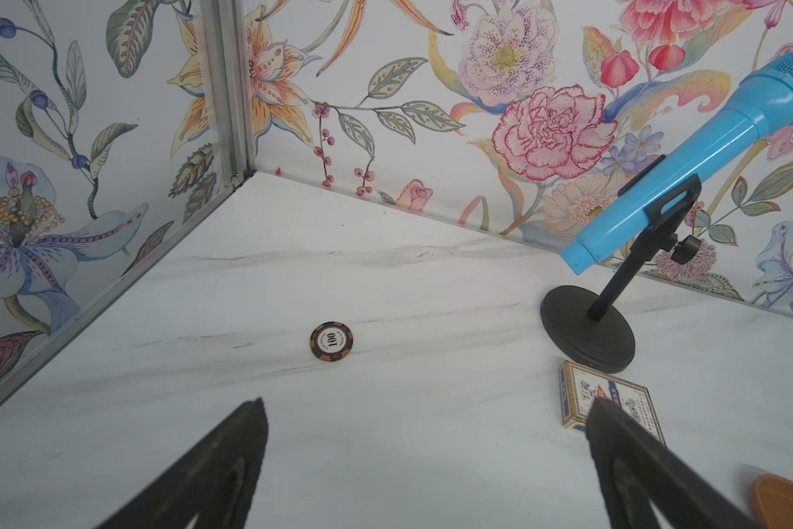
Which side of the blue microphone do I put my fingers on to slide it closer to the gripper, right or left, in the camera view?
right
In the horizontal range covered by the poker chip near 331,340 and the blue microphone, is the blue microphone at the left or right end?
right
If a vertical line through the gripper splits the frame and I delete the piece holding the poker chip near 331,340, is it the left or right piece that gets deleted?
left
